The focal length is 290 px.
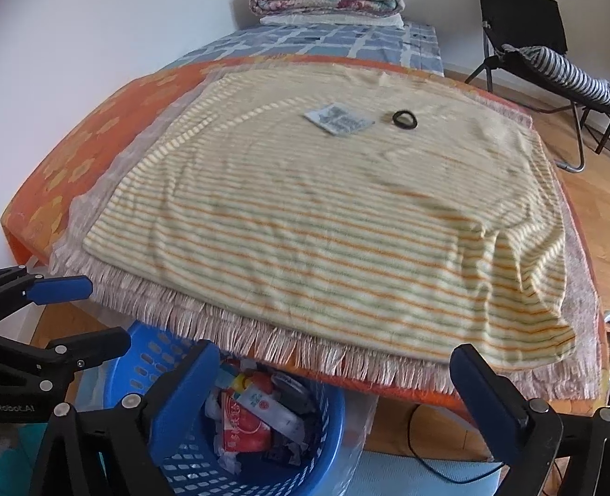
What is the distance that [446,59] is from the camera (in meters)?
1.360

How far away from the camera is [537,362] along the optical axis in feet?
0.503

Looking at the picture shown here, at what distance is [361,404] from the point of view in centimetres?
41.2

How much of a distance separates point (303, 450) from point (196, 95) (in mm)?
639

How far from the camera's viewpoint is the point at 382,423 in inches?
15.64

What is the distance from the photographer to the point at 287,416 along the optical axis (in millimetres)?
376

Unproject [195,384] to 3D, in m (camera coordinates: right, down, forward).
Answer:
(-0.040, 0.048, 0.088)

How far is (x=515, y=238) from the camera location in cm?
21.4

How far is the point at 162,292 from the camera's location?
22.3 centimetres

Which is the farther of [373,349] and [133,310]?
[133,310]

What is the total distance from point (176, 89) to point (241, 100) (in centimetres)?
28.1

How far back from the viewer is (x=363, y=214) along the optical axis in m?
0.249

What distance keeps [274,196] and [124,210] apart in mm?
185

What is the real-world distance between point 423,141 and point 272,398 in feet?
1.381

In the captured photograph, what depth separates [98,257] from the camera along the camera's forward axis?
251mm

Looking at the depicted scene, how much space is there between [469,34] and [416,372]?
1929 millimetres

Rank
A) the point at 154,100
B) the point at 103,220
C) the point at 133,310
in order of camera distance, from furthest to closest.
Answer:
the point at 154,100 > the point at 103,220 > the point at 133,310

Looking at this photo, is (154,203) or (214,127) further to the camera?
(214,127)

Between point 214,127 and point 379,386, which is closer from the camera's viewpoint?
point 379,386

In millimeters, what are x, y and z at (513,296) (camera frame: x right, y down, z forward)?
(174, 39, 190)

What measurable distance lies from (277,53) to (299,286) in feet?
2.581

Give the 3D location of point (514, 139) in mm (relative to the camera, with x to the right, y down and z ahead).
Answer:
(321, -176, 333)

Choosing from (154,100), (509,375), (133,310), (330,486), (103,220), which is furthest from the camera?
(154,100)
